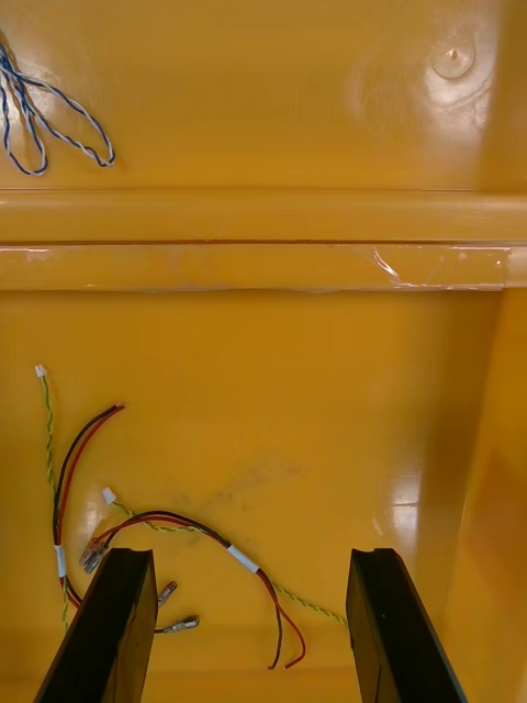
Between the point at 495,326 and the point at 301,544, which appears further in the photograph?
the point at 301,544

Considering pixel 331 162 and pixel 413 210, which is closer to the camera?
pixel 413 210

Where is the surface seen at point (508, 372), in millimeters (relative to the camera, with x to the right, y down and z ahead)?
(129, 11, 218)

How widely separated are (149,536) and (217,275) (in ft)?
0.59

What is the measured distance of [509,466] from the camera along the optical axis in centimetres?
21.9

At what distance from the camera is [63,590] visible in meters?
0.27

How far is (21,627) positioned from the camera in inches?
10.78

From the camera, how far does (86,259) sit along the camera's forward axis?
145mm

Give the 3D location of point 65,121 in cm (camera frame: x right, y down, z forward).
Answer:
(-8.3, -10.1, 18.8)

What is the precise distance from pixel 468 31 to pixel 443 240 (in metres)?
0.11

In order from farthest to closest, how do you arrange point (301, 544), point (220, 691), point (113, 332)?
point (220, 691) > point (301, 544) > point (113, 332)

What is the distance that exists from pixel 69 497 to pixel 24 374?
0.250 ft

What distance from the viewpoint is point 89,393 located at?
8.96 inches

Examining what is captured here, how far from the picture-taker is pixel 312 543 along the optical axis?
0.858 feet

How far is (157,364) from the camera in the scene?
0.22 meters

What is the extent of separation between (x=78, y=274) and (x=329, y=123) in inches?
5.09

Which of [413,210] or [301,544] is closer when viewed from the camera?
[413,210]

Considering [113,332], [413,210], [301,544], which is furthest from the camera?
[301,544]

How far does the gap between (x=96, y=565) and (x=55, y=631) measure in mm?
67

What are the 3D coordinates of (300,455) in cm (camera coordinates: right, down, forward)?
(2.6, 5.8, 24.3)

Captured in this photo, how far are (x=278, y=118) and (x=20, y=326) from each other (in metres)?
0.16

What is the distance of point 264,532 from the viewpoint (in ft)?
0.84

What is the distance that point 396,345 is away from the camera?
0.743 ft
